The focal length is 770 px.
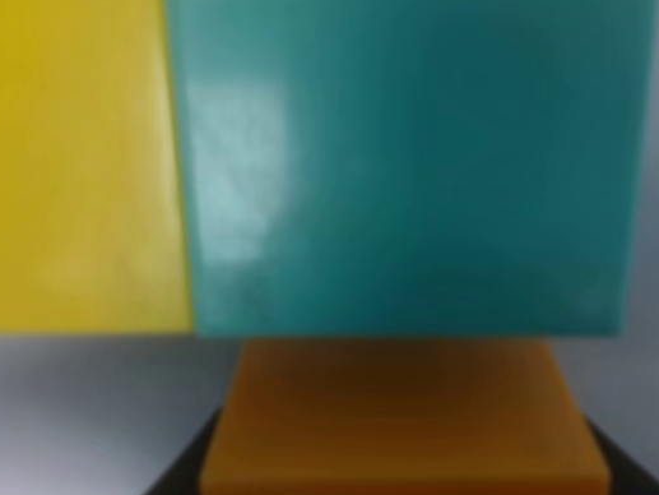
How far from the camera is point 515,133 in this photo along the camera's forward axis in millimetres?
73

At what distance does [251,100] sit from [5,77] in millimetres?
25

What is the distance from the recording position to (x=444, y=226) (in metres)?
0.08

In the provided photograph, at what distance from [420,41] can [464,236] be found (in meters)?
0.02

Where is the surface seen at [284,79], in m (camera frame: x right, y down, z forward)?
(-0.004, -0.016, 0.073)

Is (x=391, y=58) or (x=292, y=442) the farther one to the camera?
(x=292, y=442)

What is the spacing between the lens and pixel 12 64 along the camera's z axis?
0.255 ft

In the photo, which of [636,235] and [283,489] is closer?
[283,489]

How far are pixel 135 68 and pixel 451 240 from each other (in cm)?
3.5

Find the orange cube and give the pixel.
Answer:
[405,448]

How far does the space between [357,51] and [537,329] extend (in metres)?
0.03

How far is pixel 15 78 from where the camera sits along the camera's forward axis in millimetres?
78

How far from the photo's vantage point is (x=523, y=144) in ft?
0.24

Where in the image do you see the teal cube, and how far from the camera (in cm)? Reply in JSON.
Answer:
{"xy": [413, 128], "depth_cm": 7.3}

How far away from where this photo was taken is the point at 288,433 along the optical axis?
0.10 metres

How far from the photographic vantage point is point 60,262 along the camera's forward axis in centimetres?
8.2

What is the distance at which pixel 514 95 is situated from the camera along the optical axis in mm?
72

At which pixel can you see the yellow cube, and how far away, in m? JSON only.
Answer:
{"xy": [56, 128], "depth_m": 0.079}

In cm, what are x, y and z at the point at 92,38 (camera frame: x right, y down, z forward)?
(-2.3, -2.0, 7.7)
